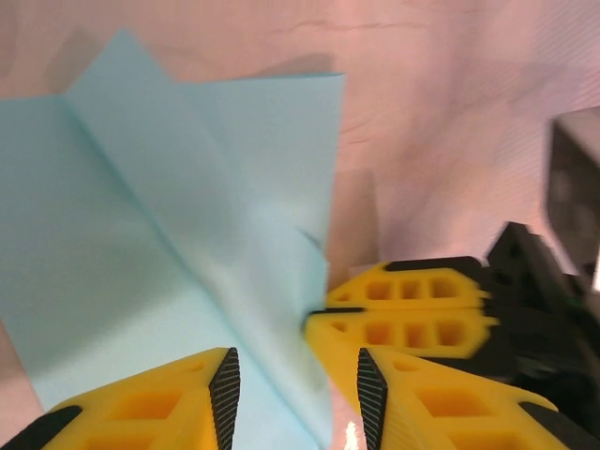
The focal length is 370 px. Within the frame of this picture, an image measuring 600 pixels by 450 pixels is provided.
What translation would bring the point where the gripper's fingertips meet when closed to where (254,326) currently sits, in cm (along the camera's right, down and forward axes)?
(-1.5, 0.0, 3.6)

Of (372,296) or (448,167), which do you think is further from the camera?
(448,167)

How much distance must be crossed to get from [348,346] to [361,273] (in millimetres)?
47

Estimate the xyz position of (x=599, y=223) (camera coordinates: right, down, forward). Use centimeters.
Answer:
(8.2, -0.1, 9.8)

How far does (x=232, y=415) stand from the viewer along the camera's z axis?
87 millimetres

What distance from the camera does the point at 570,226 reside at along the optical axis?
0.372ft

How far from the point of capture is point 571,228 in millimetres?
113

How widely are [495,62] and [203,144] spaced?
0.158m

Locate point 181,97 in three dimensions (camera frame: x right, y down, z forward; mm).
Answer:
(-25, -29, 82)

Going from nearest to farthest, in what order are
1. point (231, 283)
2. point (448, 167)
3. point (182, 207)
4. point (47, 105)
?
point (47, 105) < point (182, 207) < point (231, 283) < point (448, 167)

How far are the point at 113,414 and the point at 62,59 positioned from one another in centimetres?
6.3

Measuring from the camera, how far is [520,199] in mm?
295

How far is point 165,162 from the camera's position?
0.085 meters

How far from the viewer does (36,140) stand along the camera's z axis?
0.219 ft

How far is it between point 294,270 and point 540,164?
265 mm

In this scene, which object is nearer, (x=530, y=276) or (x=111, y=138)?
(x=111, y=138)

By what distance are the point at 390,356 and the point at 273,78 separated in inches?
2.91

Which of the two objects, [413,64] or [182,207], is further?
[413,64]

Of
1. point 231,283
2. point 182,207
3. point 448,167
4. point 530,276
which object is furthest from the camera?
point 448,167

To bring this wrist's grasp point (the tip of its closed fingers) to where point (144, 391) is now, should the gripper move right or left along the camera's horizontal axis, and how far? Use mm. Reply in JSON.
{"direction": "left", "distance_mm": 29}

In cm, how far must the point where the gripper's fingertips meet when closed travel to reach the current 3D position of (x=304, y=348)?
6.2

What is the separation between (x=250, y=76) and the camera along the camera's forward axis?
9.1 cm

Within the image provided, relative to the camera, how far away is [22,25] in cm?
6.0

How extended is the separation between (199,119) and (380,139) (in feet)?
0.244

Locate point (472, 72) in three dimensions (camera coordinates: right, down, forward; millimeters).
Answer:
(80, -69, 165)

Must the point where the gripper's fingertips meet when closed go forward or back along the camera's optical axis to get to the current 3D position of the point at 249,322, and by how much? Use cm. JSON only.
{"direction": "forward", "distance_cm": 3.3}

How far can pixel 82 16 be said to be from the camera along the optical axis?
0.065 meters
